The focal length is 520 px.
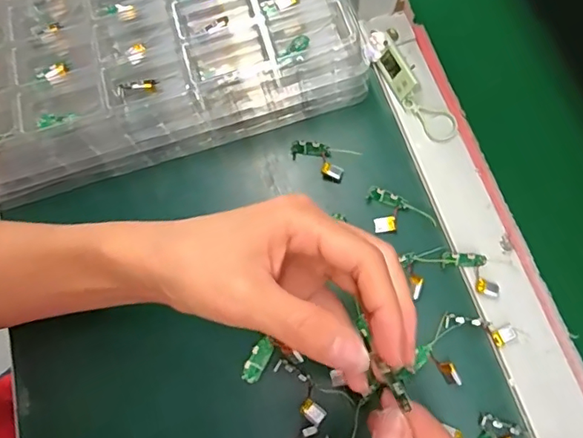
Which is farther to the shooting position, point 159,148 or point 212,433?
point 159,148

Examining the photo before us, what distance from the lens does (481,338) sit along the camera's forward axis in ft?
1.084

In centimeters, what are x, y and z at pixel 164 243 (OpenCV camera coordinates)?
(-5.8, 1.1, 24.2)

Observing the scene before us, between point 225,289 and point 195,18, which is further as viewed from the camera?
point 195,18

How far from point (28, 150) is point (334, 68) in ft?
0.695

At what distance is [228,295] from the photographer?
8.64 inches

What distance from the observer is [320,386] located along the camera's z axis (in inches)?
12.99

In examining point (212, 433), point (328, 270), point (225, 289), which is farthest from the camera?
point (212, 433)

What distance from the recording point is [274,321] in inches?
8.41

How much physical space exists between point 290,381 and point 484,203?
0.181 m

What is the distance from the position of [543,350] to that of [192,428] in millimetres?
229

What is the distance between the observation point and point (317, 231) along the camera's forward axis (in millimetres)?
228

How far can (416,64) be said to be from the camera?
0.401 m

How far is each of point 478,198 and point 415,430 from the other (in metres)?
0.194

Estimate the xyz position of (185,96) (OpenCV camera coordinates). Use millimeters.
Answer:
(-71, -83, 350)

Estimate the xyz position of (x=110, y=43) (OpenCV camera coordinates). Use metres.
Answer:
(-0.133, -0.129, 0.381)

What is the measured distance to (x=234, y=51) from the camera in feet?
1.216

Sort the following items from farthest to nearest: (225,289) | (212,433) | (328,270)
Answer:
(212,433)
(328,270)
(225,289)

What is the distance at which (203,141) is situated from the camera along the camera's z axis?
1.283 feet

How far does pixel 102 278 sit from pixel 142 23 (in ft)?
0.685

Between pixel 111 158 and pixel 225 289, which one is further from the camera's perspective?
pixel 111 158

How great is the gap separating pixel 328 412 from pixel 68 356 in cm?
17.3

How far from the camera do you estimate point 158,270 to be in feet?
0.767
